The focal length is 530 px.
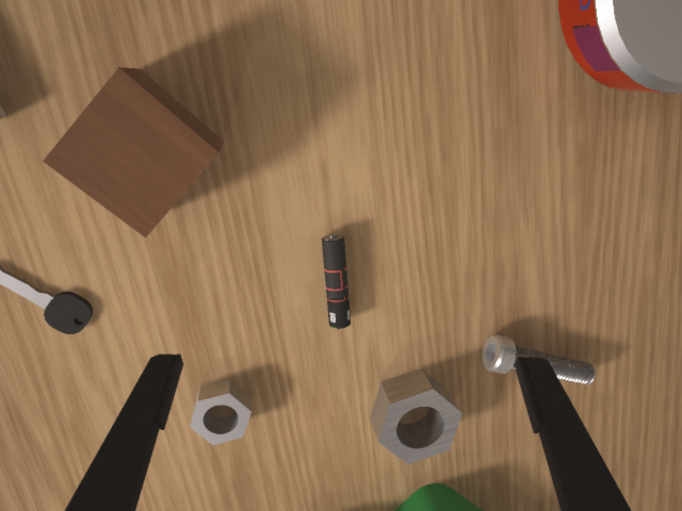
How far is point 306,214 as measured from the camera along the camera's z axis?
0.797ft

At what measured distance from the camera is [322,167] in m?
0.24

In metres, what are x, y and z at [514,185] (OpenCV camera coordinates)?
(0.082, -0.033, 0.254)

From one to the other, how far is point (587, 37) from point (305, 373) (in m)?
0.20

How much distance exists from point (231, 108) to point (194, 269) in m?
0.07

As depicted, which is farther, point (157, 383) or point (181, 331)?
point (181, 331)

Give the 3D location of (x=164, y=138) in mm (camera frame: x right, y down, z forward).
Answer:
(-62, -41, 189)

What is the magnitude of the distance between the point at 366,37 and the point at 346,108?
2.9cm

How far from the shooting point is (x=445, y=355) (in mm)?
278

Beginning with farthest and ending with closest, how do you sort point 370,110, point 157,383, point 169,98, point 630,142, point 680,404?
point 680,404, point 630,142, point 370,110, point 169,98, point 157,383

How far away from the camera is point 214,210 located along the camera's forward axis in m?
0.24

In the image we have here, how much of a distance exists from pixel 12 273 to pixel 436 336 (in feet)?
0.65

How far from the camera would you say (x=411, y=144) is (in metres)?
0.24

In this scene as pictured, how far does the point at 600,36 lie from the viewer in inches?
8.19

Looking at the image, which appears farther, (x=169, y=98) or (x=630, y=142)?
(x=630, y=142)

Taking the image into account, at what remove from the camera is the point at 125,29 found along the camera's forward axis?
20.8 centimetres

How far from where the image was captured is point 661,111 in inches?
10.00
